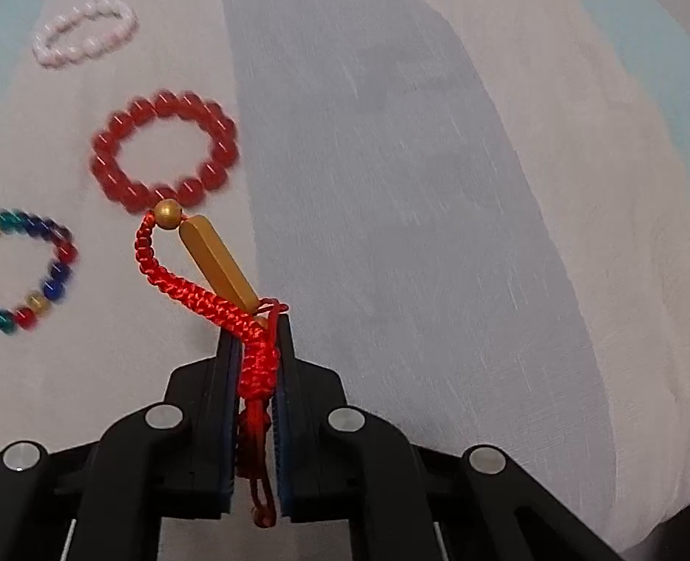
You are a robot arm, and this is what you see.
- I'm trying to figure out if pixel x=579, y=289 or the gold bar is closer to the camera. Which? Don't guess: give "none" if it isn't shown.
- The gold bar.
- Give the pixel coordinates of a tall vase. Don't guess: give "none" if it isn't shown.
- none
- Depth to pixel x=358, y=128, please. Report lengths in centimeters.
- Around 22.7 centimeters.
